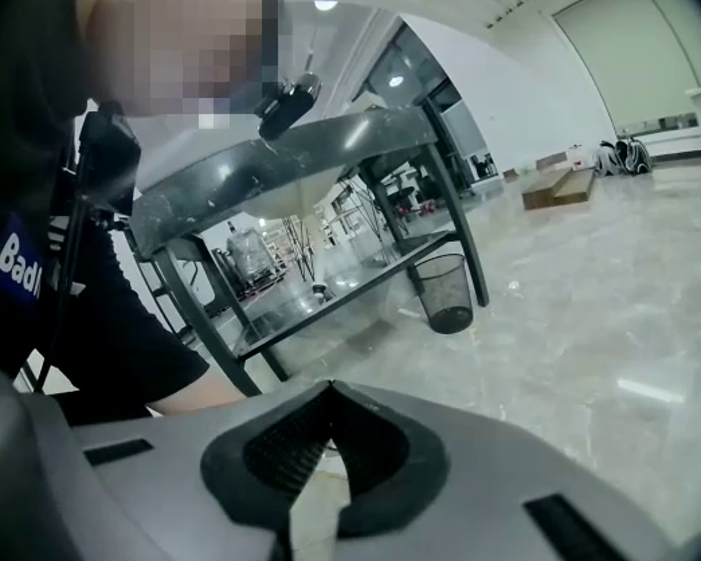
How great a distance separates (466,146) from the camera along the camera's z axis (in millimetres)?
4678

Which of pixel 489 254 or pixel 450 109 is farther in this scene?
pixel 450 109

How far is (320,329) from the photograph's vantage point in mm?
1056

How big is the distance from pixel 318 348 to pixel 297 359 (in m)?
0.129

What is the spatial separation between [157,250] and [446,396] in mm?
880

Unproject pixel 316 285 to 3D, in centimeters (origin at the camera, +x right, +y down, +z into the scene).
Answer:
(-12.0, 1.7, 69.7)

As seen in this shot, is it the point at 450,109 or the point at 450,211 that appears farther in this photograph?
the point at 450,109

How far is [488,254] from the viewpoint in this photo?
1.377 metres

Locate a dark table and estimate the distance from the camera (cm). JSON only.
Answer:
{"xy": [306, 157], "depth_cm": 48.0}

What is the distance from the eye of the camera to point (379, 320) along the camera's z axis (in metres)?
1.185

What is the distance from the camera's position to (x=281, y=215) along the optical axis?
75.9cm

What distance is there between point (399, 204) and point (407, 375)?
3264 millimetres

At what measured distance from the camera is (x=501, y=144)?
3656 mm

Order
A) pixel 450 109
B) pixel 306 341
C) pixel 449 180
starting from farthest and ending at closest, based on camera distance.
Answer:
pixel 450 109
pixel 306 341
pixel 449 180

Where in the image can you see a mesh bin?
[447,291]

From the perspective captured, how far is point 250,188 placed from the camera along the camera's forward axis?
43.5cm

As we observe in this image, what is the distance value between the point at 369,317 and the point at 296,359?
18.74 inches

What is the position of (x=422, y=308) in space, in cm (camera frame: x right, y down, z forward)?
(40.1, 15.3, 109.3)

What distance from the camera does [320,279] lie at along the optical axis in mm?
709
